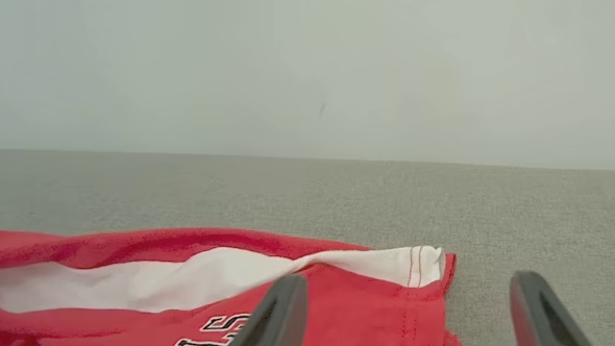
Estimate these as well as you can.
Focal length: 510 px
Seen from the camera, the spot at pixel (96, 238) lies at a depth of 29.5 centimeters.
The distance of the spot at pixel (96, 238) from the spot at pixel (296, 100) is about 40.1 centimeters.
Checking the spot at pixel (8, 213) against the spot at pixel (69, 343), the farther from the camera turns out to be the spot at pixel (8, 213).
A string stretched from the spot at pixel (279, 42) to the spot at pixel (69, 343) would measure 46.4 centimeters.
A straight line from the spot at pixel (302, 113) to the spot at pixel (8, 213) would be 33.5 centimeters long.
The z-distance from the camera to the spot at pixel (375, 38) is 61.0 centimeters.
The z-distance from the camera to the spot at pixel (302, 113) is 67.0 centimeters.
